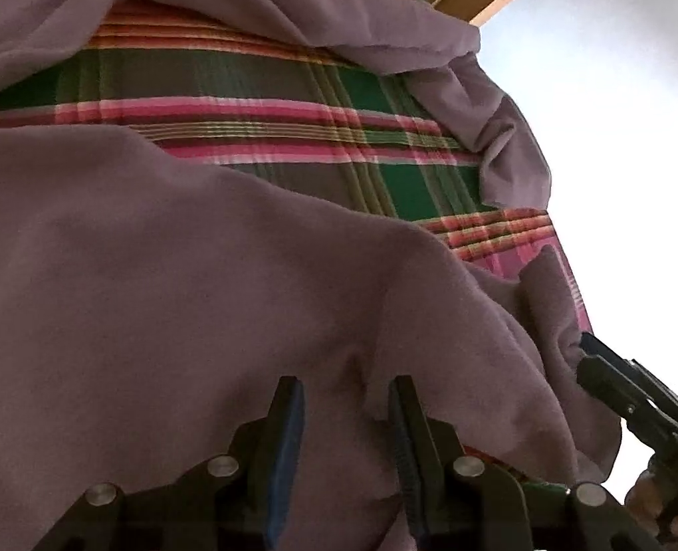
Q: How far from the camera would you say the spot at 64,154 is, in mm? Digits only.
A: 109
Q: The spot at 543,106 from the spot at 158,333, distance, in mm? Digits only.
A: 1215
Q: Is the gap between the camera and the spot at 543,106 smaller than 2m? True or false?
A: true
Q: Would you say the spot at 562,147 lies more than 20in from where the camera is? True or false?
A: true
